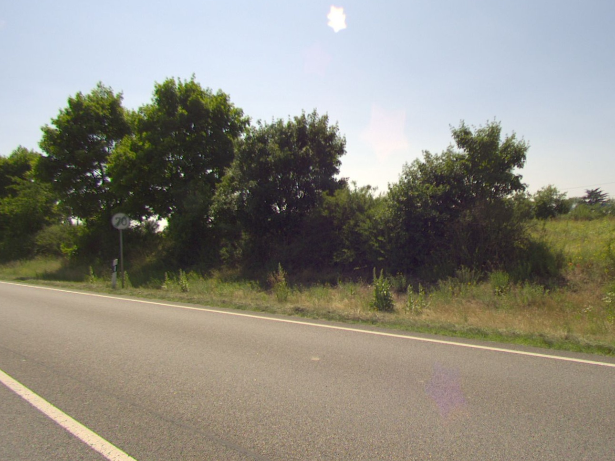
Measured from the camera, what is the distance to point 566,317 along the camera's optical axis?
8.75 meters

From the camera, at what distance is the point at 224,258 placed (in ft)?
66.5

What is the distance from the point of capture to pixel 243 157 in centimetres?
1931

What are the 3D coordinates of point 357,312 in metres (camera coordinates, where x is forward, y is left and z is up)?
(9.48, -1.01, -1.60)

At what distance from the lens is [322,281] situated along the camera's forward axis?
15713 mm

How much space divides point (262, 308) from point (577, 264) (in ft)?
25.9

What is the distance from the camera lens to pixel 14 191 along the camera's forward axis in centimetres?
4561

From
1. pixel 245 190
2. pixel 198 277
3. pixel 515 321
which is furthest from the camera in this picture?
pixel 198 277

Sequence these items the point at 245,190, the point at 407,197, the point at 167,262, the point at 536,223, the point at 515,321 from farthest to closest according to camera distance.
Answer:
the point at 167,262 → the point at 245,190 → the point at 407,197 → the point at 536,223 → the point at 515,321

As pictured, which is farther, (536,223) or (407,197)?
(407,197)

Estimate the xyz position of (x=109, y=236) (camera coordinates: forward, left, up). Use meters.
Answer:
(29.32, 11.50, -0.37)

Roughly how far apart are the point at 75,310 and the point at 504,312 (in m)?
10.1

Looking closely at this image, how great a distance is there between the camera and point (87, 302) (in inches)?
550

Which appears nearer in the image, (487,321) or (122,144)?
(487,321)

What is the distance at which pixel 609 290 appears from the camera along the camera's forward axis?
9348 mm

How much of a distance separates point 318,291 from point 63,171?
2144 cm

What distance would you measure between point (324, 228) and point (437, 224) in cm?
453

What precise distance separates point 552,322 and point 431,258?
223 inches

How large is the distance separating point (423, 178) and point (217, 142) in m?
13.7

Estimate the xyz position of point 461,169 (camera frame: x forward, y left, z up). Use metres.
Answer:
(14.12, -4.70, 1.80)

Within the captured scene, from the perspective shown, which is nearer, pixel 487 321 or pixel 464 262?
pixel 487 321

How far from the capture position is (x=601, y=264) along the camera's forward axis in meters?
10.7

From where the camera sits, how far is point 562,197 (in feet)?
219
